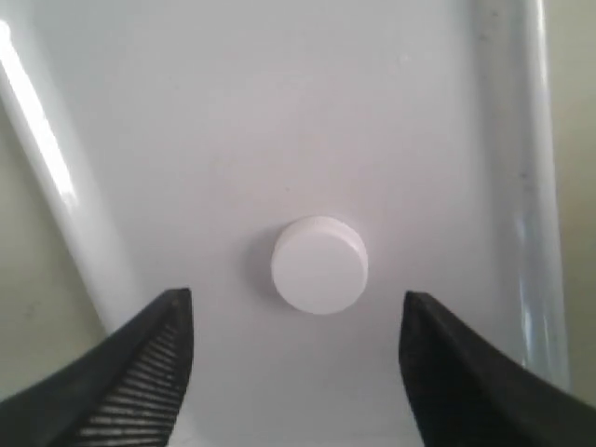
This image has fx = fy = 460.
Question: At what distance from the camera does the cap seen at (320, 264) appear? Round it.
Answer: about 18 cm

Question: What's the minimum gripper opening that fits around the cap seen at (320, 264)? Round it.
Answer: about 4 cm

